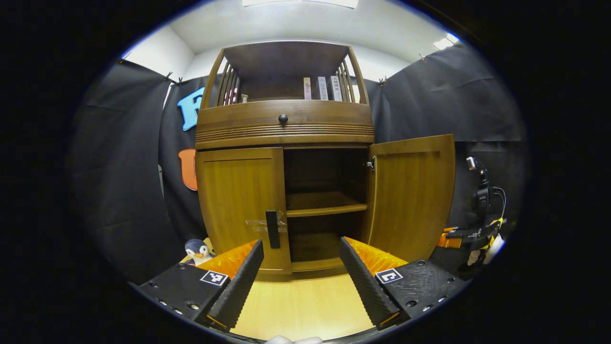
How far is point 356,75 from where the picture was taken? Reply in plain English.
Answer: Somewhere near 42.7 centimeters.
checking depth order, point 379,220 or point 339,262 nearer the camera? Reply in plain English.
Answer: Pretty sure it's point 379,220.
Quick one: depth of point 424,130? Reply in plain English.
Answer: Its depth is about 68.2 centimeters.
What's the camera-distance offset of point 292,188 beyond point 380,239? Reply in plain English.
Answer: It's 38.7 centimeters farther away.
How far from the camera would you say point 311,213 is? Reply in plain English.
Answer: Depth: 41.5 centimeters.
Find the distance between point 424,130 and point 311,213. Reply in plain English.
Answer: They're about 87.9 centimeters apart.
